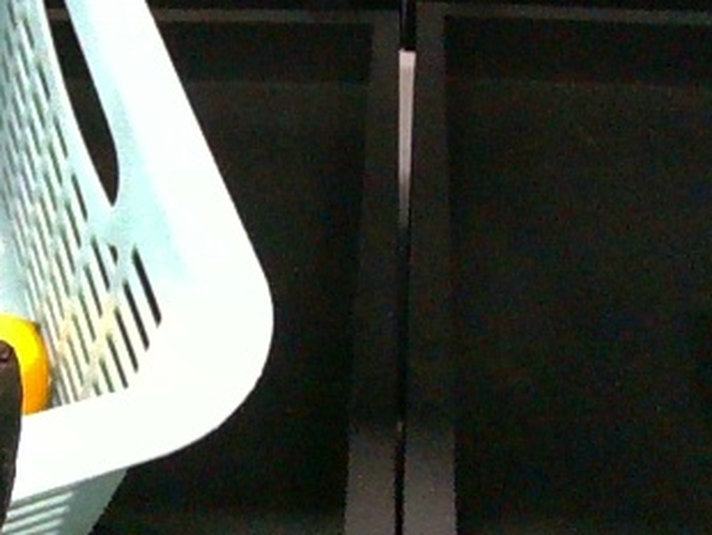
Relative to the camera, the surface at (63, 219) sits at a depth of 0.321 m.
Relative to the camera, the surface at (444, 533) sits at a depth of 0.462 m.
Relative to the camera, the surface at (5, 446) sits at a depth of 0.095 m.
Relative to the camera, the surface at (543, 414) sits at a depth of 0.587 m.
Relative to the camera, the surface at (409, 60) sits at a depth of 0.926 m.
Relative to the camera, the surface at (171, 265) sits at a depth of 0.226 m.
